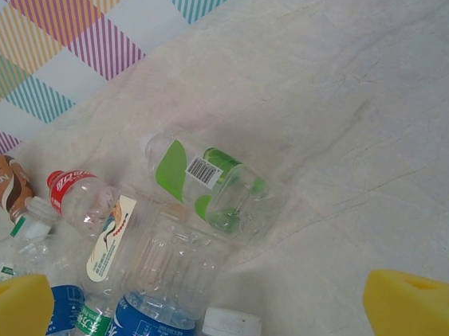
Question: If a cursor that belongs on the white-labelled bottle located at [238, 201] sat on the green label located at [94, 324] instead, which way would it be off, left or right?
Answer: left

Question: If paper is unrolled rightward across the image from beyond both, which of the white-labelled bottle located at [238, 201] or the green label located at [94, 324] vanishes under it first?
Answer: the green label

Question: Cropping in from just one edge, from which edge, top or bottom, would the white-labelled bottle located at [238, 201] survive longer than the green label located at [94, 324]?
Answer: bottom

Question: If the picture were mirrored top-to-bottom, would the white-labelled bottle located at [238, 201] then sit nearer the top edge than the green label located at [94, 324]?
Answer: no

